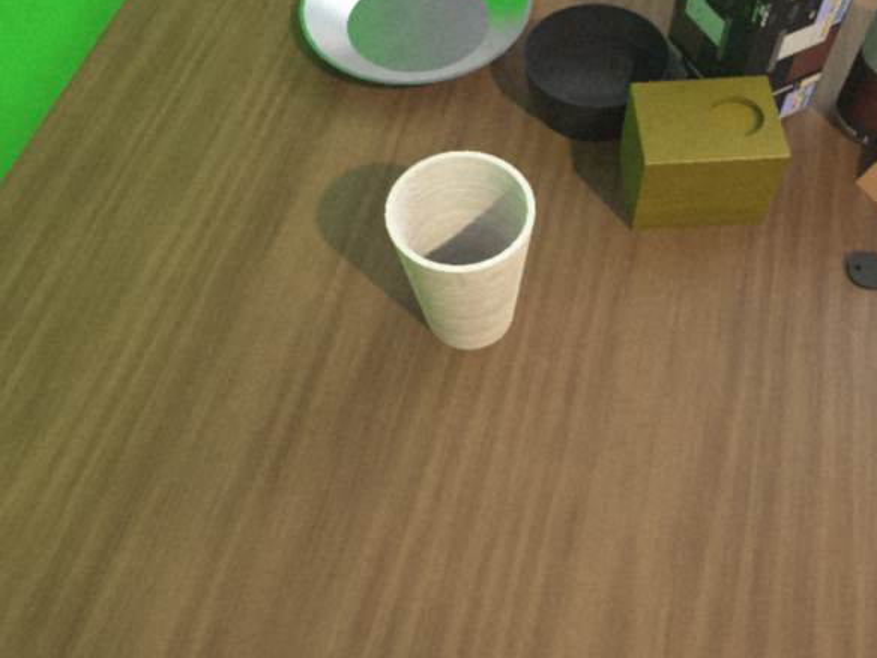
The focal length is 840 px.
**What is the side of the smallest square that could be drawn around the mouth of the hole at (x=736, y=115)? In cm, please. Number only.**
3

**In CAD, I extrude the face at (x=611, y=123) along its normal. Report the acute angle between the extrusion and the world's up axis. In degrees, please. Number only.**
80

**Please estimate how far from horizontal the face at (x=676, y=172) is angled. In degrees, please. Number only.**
90

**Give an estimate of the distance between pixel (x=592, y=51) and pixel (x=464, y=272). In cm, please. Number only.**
25

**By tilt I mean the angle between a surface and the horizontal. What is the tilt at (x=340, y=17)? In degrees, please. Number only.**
33

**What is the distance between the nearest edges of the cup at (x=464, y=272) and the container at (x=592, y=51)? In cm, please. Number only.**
10

